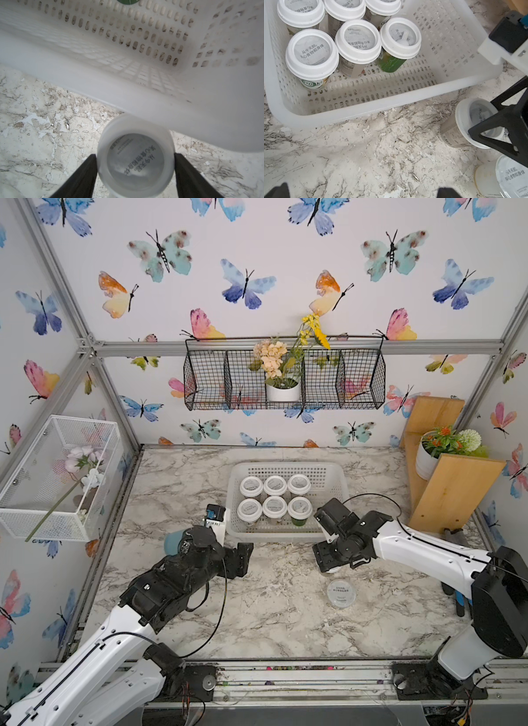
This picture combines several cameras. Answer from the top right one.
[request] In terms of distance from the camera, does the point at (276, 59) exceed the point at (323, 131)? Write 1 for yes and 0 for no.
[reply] 0
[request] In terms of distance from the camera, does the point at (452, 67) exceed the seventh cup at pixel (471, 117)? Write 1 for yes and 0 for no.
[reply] 1
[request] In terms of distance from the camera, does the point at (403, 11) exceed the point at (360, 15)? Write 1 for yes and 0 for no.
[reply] 1
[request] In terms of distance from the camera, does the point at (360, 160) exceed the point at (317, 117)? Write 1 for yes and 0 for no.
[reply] 1
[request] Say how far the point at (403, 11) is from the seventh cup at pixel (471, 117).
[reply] 270 mm
